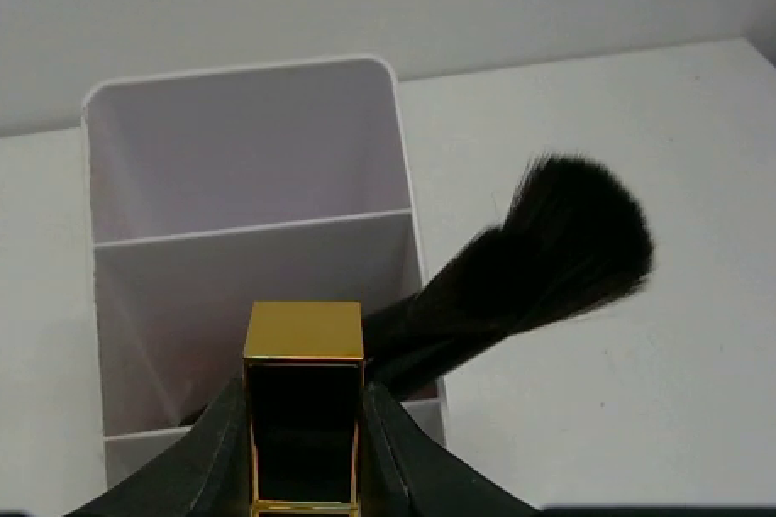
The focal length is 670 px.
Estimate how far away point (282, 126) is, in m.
0.22
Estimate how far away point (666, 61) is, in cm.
42.4
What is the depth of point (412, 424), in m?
0.12
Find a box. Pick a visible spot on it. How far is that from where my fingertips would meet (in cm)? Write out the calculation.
Where the fingertips would meet: at (306, 398), depth ≈ 14.9 cm
Box: at (248, 183), depth ≈ 23.7 cm
Forward = object depth − fingertip depth = 23.7 − 14.9 = 8.8 cm
Right of the fingertips ≈ -2.2 cm
Down from the fingertips ≈ -6.3 cm
Total distance = √(forward² + right² + down²) = √(8.8² + (-2.2)² + (-6.3)²) = 11.0 cm
